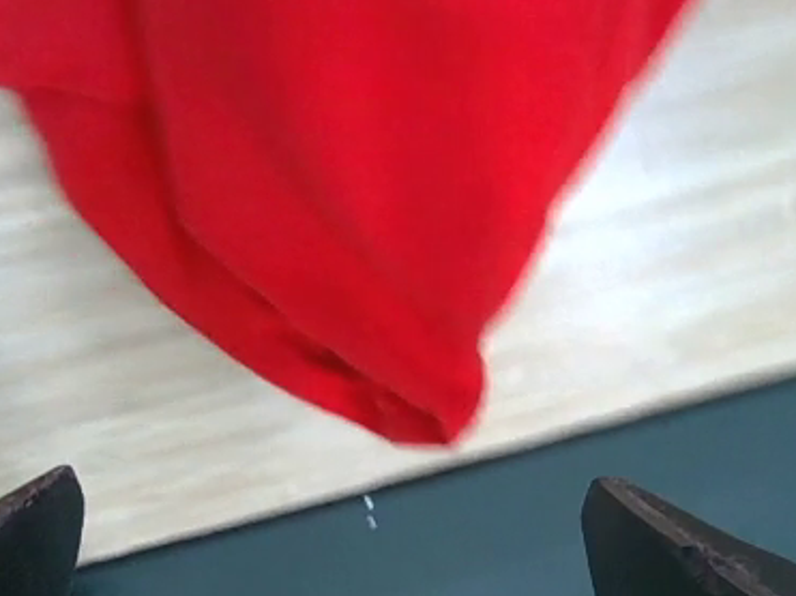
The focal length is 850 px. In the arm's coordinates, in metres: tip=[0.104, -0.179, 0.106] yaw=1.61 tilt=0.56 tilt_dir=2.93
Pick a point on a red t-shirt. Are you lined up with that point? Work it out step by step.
Red t-shirt: pixel (316, 95)
Where the gripper would land: (287, 349)
Error right in the picture ≈ 0.008 m
Error up in the picture ≈ 0.068 m
Picture right, in the arm's axes = (cos(yaw), sin(yaw)) = (cos(1.61), sin(1.61)) = (-0.039, 0.999)
Picture up, in the arm's axes = (-sin(yaw), cos(yaw)) = (-0.999, -0.039)
Move = error right × picture right + error up × picture up = 0.008 × (-0.039, 0.999) + 0.068 × (-0.999, -0.039) = (-0.068, 0.005) m
New position = tip + move = (0.104, -0.179) + (-0.068, 0.005) = (0.036, -0.174) m
Distance to move = √((-0.068)² + 0.005²) = 0.068 m
Lined up (within 0.02 m)? 0.068 ≥ 0.02, so no
